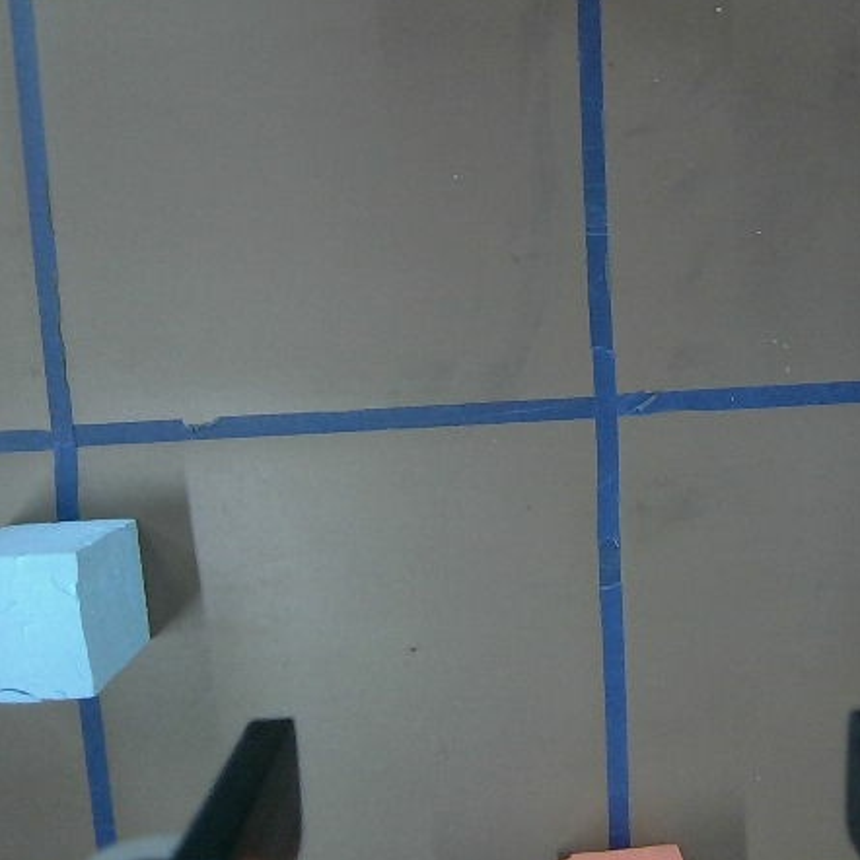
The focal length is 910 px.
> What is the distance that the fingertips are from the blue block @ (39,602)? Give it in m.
0.271
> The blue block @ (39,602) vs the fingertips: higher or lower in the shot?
higher
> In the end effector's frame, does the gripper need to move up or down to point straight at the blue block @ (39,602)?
down
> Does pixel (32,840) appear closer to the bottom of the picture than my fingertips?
yes
